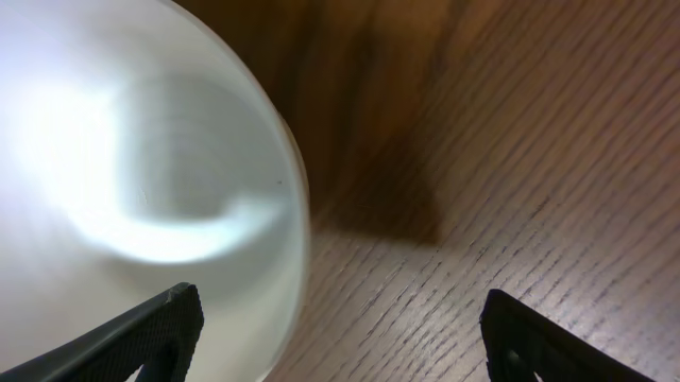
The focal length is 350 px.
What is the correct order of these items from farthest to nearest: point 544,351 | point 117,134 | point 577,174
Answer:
point 117,134, point 577,174, point 544,351

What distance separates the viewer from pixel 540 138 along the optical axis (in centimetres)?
10.8

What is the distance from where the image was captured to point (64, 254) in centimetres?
13.7

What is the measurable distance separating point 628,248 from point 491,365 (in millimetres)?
64

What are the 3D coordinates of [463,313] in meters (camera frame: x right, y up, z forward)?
(0.045, -0.044, 0.122)

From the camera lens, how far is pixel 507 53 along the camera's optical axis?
10.5cm

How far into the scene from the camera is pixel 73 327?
13.6 centimetres

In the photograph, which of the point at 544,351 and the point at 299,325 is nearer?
the point at 544,351

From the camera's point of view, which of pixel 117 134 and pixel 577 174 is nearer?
pixel 577 174

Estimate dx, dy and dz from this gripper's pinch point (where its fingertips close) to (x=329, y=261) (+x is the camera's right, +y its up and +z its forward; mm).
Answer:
(-2, 8, 32)

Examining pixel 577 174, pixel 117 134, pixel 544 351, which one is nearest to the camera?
pixel 544 351

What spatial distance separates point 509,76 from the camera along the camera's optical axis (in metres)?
0.11

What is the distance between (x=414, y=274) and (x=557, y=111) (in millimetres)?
70

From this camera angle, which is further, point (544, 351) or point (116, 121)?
point (116, 121)

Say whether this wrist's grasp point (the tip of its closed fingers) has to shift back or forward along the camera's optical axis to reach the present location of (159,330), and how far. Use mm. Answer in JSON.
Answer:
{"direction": "back", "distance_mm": 17}

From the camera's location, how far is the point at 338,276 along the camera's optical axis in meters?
0.13

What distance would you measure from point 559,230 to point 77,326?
183 millimetres

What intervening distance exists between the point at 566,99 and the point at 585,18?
23mm

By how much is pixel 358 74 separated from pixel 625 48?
79 mm

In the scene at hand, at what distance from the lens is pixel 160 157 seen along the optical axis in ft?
0.42

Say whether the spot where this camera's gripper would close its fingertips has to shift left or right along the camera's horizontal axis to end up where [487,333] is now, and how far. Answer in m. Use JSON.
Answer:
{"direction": "right", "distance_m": 0.040}

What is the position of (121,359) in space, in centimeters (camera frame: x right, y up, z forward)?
(-4.1, -3.3, 6.5)

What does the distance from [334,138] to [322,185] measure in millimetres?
17

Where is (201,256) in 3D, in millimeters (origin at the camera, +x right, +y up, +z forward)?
(-53, -26, 134)

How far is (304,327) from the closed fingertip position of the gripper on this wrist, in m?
0.04

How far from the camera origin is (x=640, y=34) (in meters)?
0.10

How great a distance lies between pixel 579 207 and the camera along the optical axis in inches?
4.33
